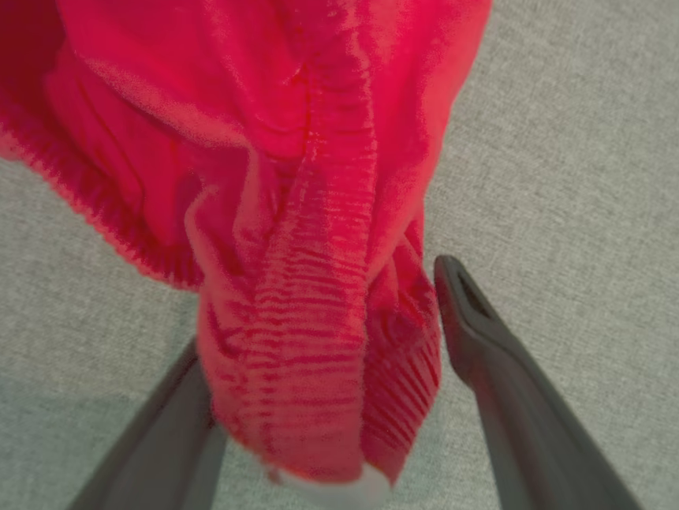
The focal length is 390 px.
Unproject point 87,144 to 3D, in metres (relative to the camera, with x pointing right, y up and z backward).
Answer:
(-0.063, 0.028, -0.095)

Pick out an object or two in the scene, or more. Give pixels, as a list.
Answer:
- elastic waistband (315,314)

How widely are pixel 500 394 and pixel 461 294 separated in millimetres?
25

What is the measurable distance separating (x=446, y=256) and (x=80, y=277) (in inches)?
4.06

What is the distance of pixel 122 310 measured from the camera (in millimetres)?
113

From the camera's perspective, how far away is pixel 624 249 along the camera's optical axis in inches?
5.43

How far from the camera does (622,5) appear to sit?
132mm

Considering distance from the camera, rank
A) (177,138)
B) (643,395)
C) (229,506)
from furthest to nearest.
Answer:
(643,395) > (229,506) > (177,138)

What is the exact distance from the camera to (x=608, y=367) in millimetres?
142

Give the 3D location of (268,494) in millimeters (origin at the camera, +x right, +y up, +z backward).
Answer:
(-23, -78, -126)

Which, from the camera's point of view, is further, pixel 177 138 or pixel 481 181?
pixel 481 181

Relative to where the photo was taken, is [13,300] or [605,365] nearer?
[13,300]

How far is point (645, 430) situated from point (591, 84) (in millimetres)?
136

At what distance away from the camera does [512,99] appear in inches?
4.95

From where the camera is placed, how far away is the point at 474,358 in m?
0.077

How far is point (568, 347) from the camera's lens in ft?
0.452

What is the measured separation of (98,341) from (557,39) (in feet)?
0.582

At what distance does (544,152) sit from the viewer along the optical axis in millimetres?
129
